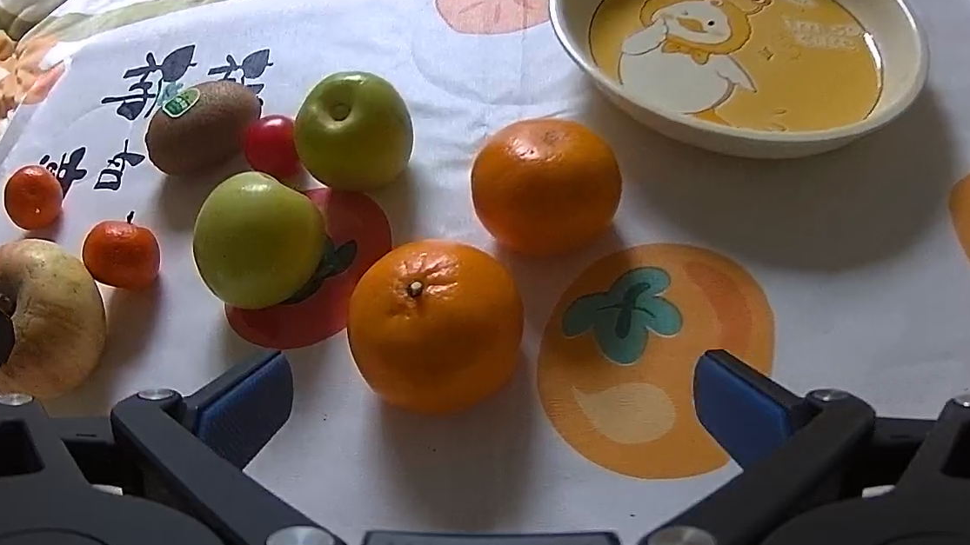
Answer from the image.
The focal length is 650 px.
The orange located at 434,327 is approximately 5.8 centimetres in width.
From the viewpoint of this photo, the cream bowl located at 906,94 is 24.2 centimetres away.
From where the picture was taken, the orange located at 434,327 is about 19.6 centimetres away.
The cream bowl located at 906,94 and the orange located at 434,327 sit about 22.5 centimetres from each other.
